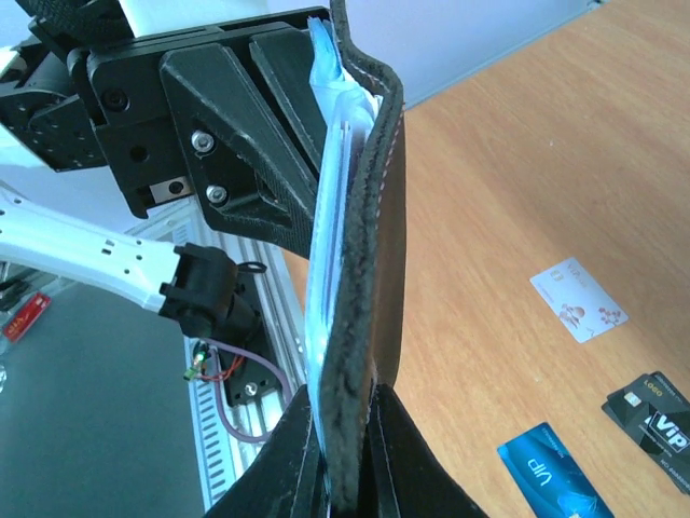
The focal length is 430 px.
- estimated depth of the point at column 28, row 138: 9 inches.
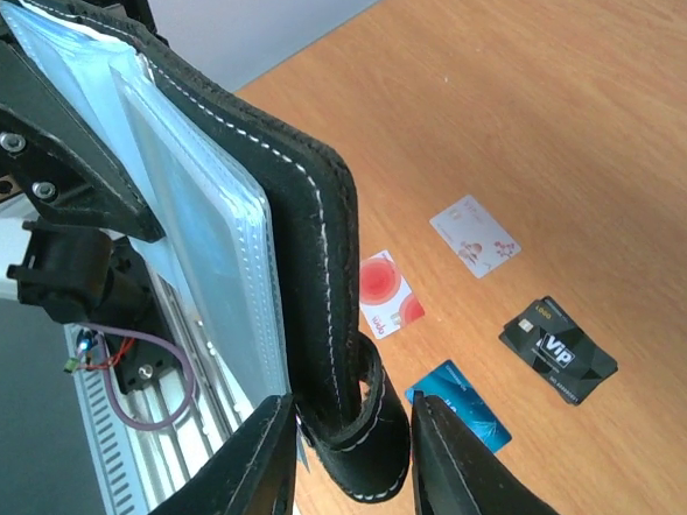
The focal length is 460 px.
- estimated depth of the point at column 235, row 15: 26 inches.
